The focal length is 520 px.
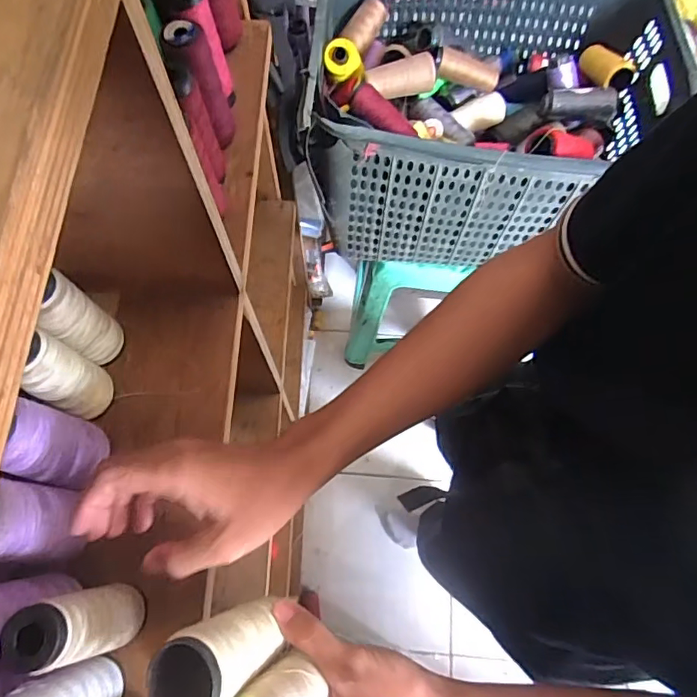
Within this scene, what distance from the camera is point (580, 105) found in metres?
0.859

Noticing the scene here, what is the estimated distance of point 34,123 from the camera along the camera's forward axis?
155mm

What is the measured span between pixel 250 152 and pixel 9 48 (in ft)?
1.219

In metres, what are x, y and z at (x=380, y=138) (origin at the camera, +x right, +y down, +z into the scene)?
(0.044, -0.288, 0.717)

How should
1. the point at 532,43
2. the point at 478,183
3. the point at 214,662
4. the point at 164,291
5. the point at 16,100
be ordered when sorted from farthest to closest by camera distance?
the point at 532,43 → the point at 478,183 → the point at 164,291 → the point at 214,662 → the point at 16,100

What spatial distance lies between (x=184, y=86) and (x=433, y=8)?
706mm

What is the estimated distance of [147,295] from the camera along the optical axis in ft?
1.465

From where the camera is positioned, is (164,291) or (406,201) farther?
(406,201)

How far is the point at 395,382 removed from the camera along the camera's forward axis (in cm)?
35.6

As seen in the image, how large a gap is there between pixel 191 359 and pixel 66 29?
0.948ft

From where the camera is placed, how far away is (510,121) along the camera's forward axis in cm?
86.4

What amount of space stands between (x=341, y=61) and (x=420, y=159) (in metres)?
0.201

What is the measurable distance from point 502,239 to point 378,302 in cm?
32.0

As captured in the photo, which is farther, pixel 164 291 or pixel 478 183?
pixel 478 183

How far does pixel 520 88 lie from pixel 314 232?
1.624ft

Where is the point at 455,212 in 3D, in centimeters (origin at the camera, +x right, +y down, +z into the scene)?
(16.8, -21.4, 82.5)

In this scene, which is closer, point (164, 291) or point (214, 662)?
point (214, 662)

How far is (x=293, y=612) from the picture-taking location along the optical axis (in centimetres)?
32.3

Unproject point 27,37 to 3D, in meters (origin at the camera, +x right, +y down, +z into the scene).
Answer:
(-0.103, -0.100, 0.165)

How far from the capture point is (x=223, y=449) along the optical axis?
33.2 centimetres

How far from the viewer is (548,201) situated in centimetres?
78.0

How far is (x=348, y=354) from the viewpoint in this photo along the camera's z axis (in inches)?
55.19

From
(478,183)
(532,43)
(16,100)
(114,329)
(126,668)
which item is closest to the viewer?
(16,100)
